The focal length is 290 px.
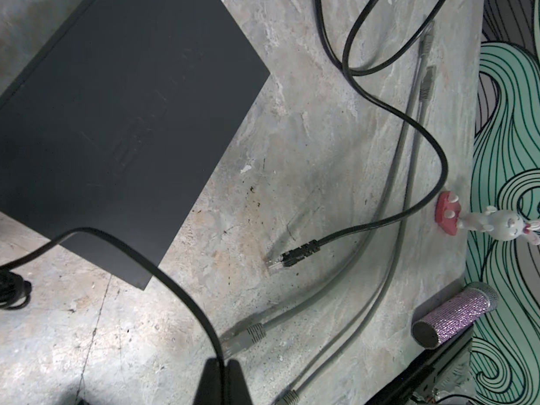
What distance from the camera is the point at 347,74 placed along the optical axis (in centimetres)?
30.2

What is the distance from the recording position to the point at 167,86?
0.154 metres

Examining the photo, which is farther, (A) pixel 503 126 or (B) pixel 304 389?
(A) pixel 503 126

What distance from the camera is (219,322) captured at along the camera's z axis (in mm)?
223

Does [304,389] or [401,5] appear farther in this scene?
[401,5]

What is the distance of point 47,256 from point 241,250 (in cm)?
13.5

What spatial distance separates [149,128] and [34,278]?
96mm

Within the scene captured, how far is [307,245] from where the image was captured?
252 millimetres

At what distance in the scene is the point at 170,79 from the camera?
15.6cm

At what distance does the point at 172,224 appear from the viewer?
0.163 m

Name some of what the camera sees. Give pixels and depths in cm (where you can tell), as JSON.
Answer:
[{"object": "glittery cylinder", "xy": [452, 319], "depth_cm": 48.7}, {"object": "thin black power cord", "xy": [159, 270]}]

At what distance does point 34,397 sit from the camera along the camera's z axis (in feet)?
0.448

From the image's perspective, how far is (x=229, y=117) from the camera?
7.34 inches

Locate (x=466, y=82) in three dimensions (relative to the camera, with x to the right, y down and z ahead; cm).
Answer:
(31.4, -18.4, 54.7)

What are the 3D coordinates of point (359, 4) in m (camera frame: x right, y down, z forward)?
(0.088, -0.189, 0.322)

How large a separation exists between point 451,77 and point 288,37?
0.361 meters

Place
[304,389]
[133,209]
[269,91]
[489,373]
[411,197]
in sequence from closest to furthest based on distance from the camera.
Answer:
[133,209]
[269,91]
[304,389]
[411,197]
[489,373]

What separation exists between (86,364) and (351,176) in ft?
0.941
